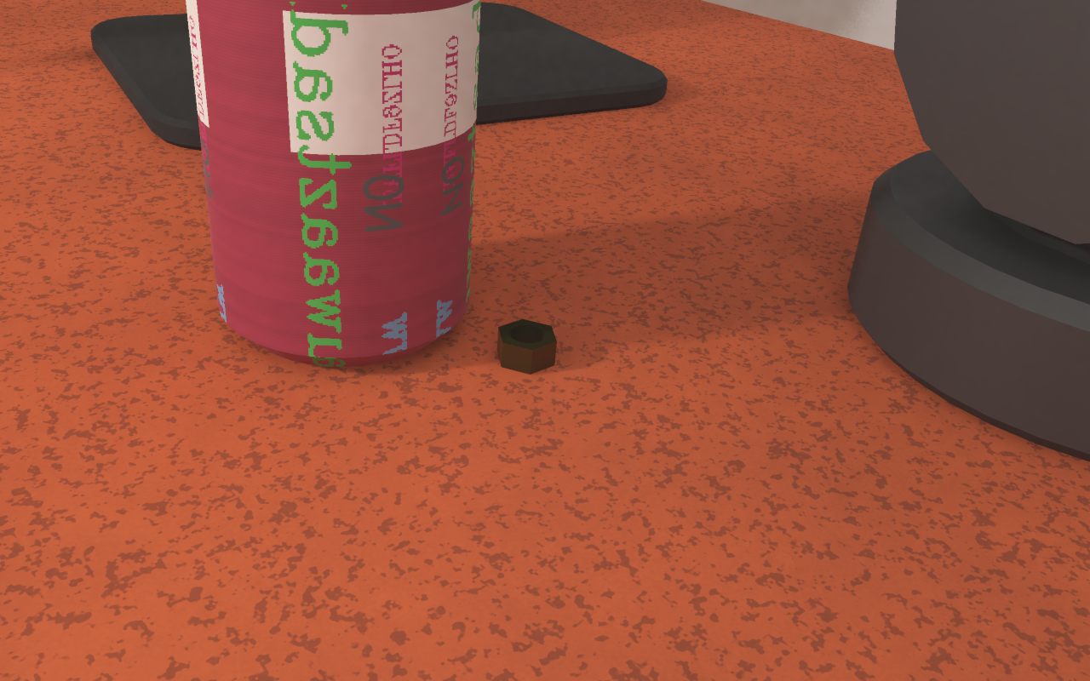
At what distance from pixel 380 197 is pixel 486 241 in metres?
0.09

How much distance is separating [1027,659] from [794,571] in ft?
0.13

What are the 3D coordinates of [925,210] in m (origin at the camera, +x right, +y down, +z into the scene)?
(0.093, -0.032, 0.242)

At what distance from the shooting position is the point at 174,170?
323 millimetres

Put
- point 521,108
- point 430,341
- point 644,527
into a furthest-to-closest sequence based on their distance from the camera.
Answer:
point 521,108
point 430,341
point 644,527

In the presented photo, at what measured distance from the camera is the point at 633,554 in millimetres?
179

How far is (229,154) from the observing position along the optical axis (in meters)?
0.20

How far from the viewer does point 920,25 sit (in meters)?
0.22

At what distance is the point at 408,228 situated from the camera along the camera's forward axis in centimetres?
20.9

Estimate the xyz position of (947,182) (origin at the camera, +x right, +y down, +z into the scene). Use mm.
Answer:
(107, -42, 261)

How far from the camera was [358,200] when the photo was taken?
20.1 centimetres

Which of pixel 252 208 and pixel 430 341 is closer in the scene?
pixel 252 208

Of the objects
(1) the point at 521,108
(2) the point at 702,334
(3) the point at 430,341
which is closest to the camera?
(3) the point at 430,341

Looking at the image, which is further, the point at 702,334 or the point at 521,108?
the point at 521,108

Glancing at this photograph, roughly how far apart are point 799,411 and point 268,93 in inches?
5.20

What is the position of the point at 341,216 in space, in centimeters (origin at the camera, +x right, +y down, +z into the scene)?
(-4.2, -2.5, 20.2)

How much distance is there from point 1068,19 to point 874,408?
9.0 cm

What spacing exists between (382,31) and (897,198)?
13.6 cm

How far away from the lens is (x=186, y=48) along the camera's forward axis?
41.5 centimetres

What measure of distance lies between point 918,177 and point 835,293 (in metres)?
0.04

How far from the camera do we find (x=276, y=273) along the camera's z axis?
209 millimetres

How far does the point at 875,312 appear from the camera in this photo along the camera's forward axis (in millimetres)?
247

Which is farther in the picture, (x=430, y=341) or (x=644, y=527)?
(x=430, y=341)
